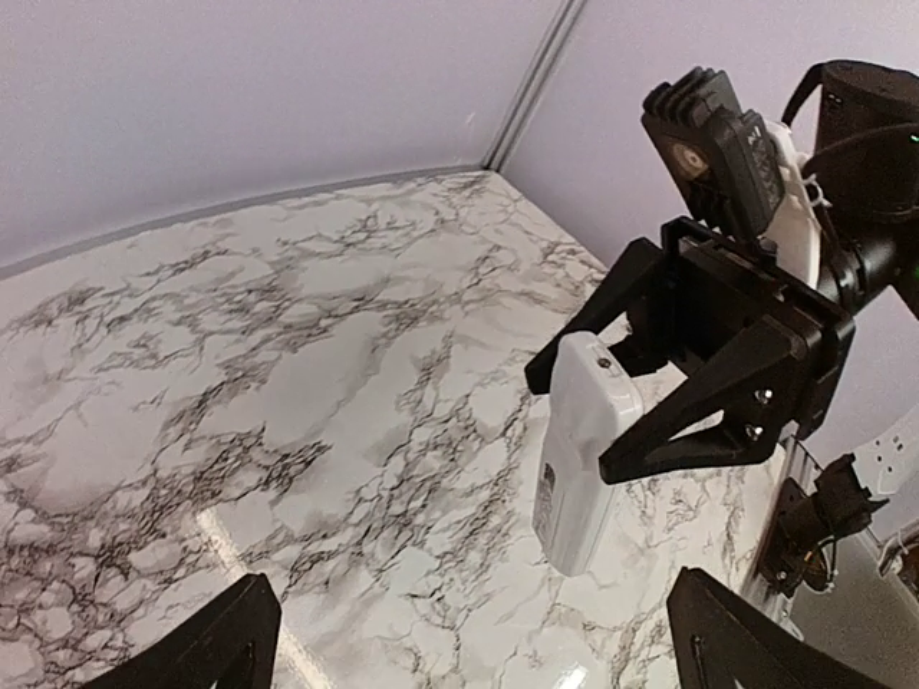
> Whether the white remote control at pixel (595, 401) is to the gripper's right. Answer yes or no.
yes
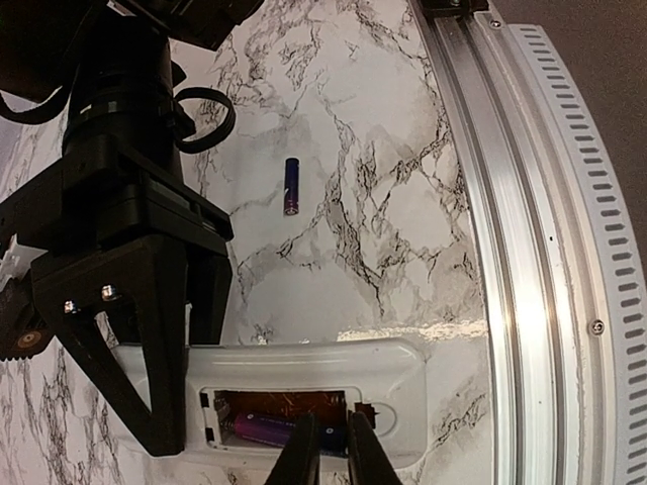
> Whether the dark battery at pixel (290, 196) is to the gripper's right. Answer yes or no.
no
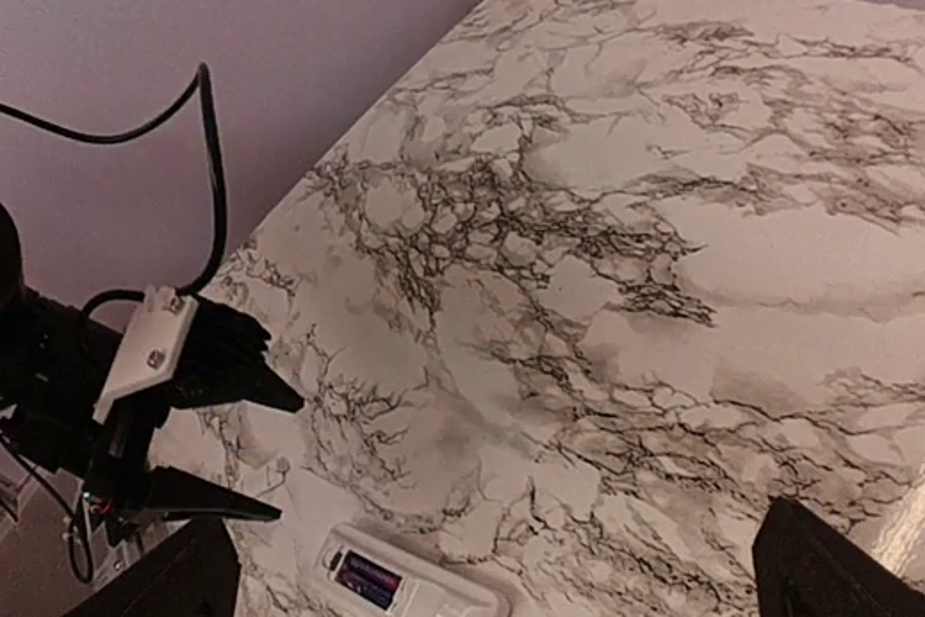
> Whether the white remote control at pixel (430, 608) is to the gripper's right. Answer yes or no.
no
